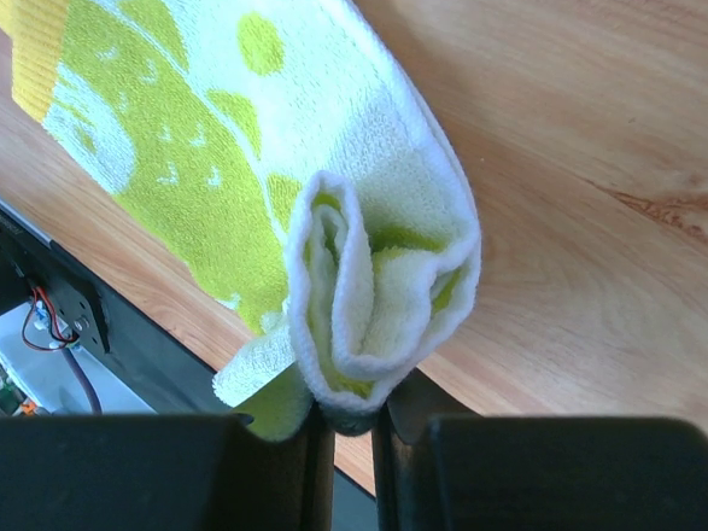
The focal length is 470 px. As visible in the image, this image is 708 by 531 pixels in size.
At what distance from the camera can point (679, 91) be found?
8.1cm

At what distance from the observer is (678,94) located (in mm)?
82

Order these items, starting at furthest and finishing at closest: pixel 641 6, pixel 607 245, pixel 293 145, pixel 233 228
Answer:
pixel 233 228, pixel 293 145, pixel 607 245, pixel 641 6

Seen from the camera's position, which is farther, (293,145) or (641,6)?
(293,145)

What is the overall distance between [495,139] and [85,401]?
574mm

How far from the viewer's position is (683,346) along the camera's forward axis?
0.10m

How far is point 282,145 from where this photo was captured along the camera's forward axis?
125 mm

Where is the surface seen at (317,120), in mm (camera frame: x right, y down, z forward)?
(-9, -36, 115)

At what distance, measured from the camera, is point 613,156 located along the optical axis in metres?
0.09

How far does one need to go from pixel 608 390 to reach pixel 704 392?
2.1cm

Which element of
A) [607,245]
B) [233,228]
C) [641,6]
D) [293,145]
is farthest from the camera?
[233,228]

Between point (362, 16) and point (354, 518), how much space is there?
9.95 inches

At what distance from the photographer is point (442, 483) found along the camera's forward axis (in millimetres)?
35

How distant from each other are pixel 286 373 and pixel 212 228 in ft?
0.27

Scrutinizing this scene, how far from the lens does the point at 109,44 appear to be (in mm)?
145

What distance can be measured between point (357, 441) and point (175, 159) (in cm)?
14.5

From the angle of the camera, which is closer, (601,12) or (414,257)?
(601,12)

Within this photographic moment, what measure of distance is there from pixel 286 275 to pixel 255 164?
0.04 metres

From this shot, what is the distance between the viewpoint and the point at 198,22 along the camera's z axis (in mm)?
122

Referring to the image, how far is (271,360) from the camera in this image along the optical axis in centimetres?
16.3

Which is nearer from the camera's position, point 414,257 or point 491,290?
point 414,257

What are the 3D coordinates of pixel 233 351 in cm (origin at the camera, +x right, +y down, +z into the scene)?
(-6.3, 4.5, 24.5)

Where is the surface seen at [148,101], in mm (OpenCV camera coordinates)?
(-66, -52, 150)
